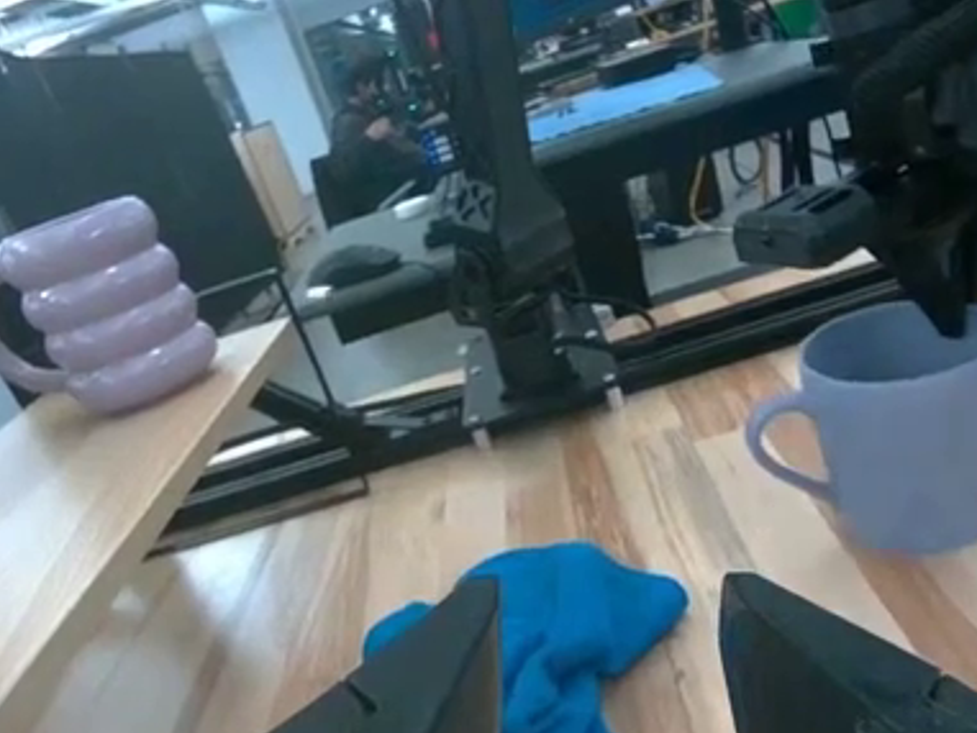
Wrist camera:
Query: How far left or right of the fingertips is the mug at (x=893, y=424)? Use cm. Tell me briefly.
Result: 14.1 cm right, roughly.
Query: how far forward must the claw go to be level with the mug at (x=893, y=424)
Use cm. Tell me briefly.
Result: Something like 23.5 cm.
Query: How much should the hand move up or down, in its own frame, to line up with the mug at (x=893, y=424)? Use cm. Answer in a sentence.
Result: The gripper should go 5.2 cm down.
